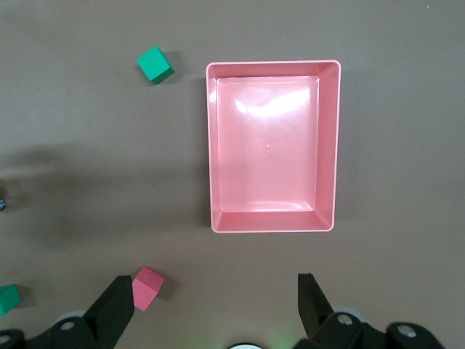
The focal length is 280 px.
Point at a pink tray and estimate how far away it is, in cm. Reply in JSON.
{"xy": [273, 110], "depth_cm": 61.1}
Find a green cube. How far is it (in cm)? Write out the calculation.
Position in the image: (154, 63)
Edges: (144, 73), (166, 58)
Size in pixels = sqrt((166 - 144)**2 + (73 - 58)**2) = 27 px
Actual size ~ 5.2 cm
Depth = focal length * actual size / size in pixels = 280 * 5.2 / 27 = 53.9 cm
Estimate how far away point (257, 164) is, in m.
0.634
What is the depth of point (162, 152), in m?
0.633
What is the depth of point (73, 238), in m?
0.675
